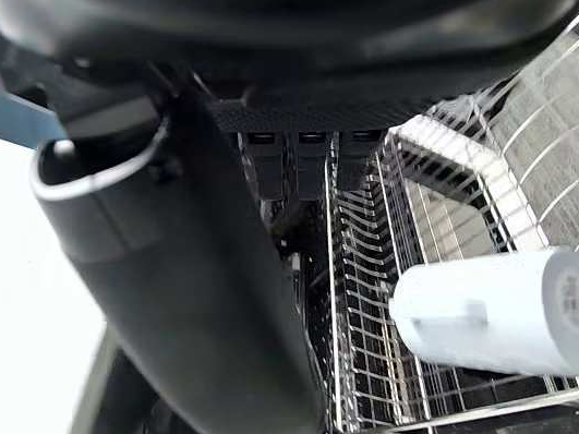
Q: Which is further into the scene, the spot at (x=508, y=52) or the spot at (x=347, y=149)? Reply in plain English.
A: Of the spot at (x=508, y=52) and the spot at (x=347, y=149), the one farther from the camera is the spot at (x=347, y=149).
Q: is the spot at (x=273, y=400) closer than 1 inch to the camera
Write 1 for yes and 0 for no.
A: 0
Q: Please report the distance between the lens and the spot at (x=120, y=62). Roughly is fine. Reply in plain English.
A: The depth at the spot at (x=120, y=62) is 2 inches.
Q: What's the depth of the spot at (x=105, y=96) in this frame? Roughly is fine. Reply in plain English.
A: The spot at (x=105, y=96) is at a depth of 2 inches.
Q: depth of the spot at (x=273, y=75)
Roughly is fine. Reply in plain English.
A: In camera coordinates, the spot at (x=273, y=75) has a depth of 2 inches.
Q: Could you tell me how far apart the spot at (x=508, y=52) and the spot at (x=273, y=400) really are? Roughly is fine. Reply in plain English.
A: The 3D distance between the spot at (x=508, y=52) and the spot at (x=273, y=400) comes to 3 inches.
